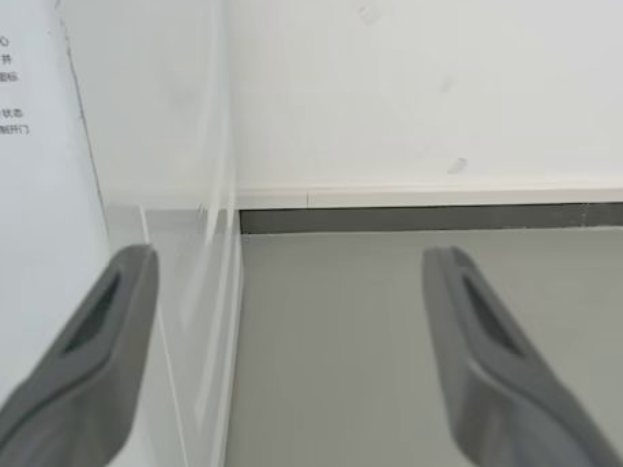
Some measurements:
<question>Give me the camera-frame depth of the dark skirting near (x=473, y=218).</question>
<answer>About 100.8 cm from the camera.</answer>
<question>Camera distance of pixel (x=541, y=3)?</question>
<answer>Approximately 83.9 cm.</answer>
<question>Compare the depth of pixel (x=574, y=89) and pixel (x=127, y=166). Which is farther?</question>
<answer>Pixel (x=574, y=89) is further away.</answer>
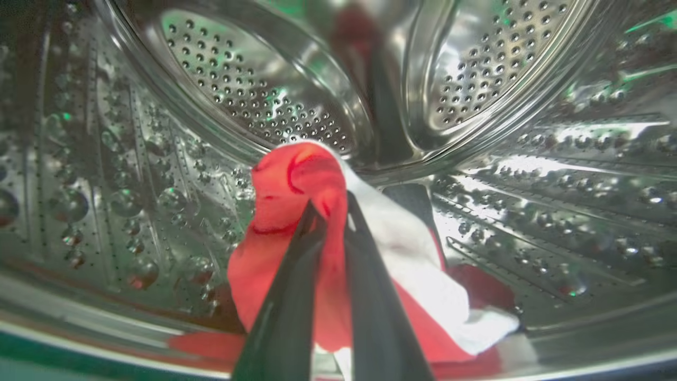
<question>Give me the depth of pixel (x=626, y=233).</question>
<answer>About 19.2 cm from the camera.</answer>
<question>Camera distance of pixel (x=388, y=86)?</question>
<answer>Approximately 33.8 cm.</answer>
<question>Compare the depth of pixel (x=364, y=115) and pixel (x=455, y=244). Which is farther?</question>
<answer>Pixel (x=364, y=115) is further away.</answer>
